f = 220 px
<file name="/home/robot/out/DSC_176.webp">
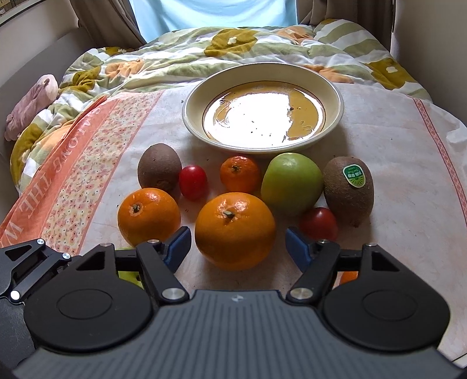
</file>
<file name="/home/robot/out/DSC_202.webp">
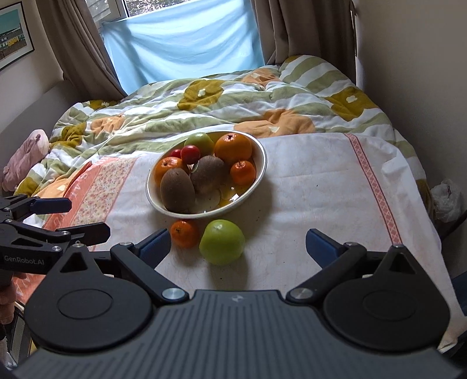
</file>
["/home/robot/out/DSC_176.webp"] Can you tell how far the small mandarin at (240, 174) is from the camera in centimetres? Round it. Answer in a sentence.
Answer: Measured from the camera, the small mandarin at (240, 174) is 19 centimeters away.
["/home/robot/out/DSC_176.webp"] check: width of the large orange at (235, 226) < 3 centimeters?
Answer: nope
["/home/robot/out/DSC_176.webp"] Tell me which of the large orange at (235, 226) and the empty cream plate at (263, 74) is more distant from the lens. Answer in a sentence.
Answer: Of the pair the large orange at (235, 226) and the empty cream plate at (263, 74), the one farther out is the empty cream plate.
